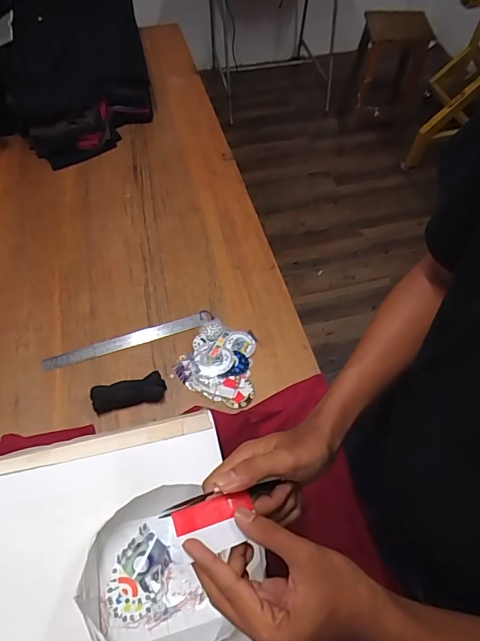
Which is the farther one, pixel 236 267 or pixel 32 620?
pixel 236 267

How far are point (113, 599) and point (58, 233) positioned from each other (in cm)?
77.5

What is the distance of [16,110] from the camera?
3.542ft

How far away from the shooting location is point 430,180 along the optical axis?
7.127 feet

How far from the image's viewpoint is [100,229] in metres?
0.989

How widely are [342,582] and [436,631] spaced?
76 mm

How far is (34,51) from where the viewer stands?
3.771ft

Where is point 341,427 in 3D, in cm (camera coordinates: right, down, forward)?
(10.0, 10.6, 41.6)

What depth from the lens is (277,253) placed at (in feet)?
6.566

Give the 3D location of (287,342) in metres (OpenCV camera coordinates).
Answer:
(0.096, 0.045, 0.852)

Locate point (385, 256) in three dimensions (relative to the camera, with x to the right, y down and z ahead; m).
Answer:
(0.699, -0.308, 2.011)

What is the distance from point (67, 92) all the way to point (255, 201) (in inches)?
44.91

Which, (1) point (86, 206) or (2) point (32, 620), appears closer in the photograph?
(2) point (32, 620)

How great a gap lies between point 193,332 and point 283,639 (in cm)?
60.4

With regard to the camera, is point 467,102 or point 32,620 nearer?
point 32,620

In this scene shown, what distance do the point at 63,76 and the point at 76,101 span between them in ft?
0.223

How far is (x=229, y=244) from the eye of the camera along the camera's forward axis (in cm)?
98.3

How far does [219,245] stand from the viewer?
97.5cm

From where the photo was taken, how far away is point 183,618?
1.514 feet

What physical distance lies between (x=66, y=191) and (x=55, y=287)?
11.39 inches

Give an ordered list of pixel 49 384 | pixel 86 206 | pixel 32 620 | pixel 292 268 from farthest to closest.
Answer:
pixel 292 268, pixel 86 206, pixel 49 384, pixel 32 620

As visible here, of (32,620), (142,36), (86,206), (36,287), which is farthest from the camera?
(142,36)

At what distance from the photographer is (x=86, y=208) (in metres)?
1.022
